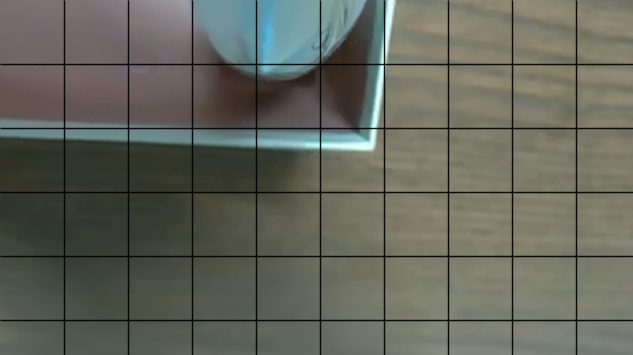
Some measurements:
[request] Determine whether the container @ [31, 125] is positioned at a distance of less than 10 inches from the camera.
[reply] yes
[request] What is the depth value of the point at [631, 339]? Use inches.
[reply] around 13.9 inches
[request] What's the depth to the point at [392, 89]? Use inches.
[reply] around 11.2 inches
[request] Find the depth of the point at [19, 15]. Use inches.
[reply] around 9.9 inches
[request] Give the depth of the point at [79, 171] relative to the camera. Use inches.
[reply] around 11.0 inches
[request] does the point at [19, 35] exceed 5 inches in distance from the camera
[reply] yes
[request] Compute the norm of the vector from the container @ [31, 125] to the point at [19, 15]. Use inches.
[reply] around 3.6 inches
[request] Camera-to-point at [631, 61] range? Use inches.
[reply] around 11.6 inches
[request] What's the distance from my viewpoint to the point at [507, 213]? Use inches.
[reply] around 12.4 inches
